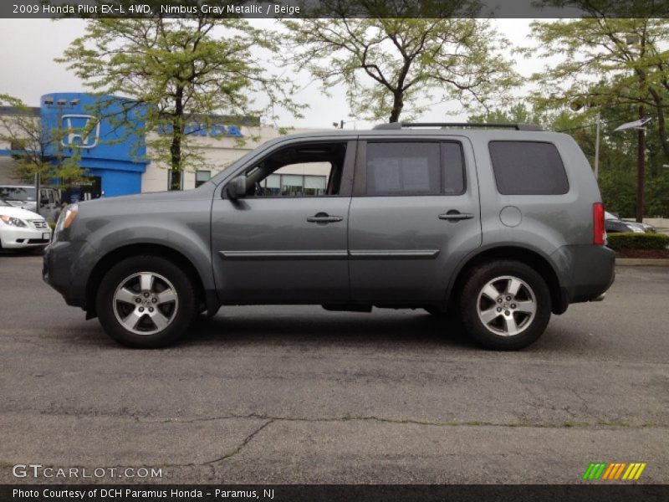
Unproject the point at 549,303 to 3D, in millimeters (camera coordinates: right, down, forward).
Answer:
(1773, 430, 5320)

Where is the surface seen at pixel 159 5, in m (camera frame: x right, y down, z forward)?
(-5.12, -7.17, 18.88)

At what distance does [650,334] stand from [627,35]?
13.5 m

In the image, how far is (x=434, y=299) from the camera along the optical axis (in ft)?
17.6

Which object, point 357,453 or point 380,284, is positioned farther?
point 380,284

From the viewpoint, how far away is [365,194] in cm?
540

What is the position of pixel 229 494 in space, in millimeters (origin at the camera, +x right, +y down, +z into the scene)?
(-434, 1004, 2672)

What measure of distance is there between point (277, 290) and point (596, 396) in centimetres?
253

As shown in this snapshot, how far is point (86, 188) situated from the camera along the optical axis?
1592 inches

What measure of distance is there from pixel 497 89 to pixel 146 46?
1046 cm

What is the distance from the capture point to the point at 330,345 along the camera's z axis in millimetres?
5633

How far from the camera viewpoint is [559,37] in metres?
18.0

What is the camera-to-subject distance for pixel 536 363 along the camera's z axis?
16.6ft

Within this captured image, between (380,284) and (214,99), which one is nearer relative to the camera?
(380,284)

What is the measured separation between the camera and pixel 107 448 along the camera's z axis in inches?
125

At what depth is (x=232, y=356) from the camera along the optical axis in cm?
518

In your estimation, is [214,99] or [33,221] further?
[214,99]

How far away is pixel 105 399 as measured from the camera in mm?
3967

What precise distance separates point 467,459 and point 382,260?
2.41 metres

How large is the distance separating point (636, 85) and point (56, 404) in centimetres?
1774

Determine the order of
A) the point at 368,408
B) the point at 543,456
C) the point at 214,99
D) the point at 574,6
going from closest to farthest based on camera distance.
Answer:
1. the point at 543,456
2. the point at 368,408
3. the point at 574,6
4. the point at 214,99

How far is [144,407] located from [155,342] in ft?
5.04

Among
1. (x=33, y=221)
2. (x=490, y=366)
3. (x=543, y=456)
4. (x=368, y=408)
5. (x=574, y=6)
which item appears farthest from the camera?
(x=574, y=6)
